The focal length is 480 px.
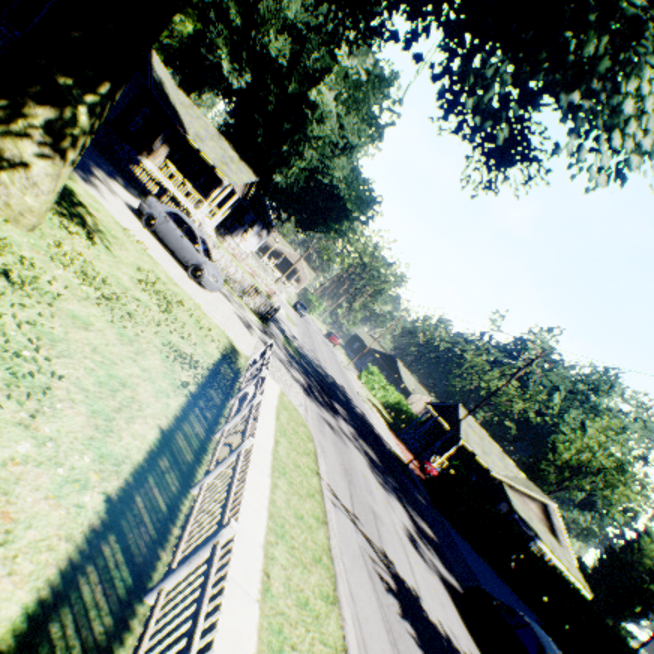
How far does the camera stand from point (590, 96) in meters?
8.74

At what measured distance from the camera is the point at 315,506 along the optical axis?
11352 millimetres

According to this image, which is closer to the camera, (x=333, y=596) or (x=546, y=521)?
(x=333, y=596)

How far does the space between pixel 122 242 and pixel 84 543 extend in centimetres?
1268

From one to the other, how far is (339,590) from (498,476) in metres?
39.8

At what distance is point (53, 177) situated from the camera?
30.9 ft

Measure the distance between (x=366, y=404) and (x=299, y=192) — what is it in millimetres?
21353

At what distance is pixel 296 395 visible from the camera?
20.4 m

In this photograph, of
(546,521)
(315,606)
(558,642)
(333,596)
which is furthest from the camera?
(546,521)

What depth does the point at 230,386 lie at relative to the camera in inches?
525

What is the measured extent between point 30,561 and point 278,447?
8624 millimetres

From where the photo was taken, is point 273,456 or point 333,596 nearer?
point 333,596

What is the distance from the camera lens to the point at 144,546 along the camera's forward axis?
17.5 ft

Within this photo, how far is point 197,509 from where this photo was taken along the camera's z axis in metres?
6.37

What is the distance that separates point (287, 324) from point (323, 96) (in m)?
18.8

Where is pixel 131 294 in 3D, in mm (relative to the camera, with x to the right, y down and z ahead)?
(-5137, -830, 12076)

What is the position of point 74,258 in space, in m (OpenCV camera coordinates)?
(-5.73, -1.53, 10.36)

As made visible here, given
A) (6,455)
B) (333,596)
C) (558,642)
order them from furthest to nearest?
1. (558,642)
2. (333,596)
3. (6,455)

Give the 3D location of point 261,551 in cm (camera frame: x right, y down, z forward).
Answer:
(-107, 364, 746)

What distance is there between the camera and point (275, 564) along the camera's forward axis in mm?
7483

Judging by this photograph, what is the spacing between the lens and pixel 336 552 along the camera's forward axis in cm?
1055

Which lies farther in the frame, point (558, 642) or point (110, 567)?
point (558, 642)

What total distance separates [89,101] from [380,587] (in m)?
12.4
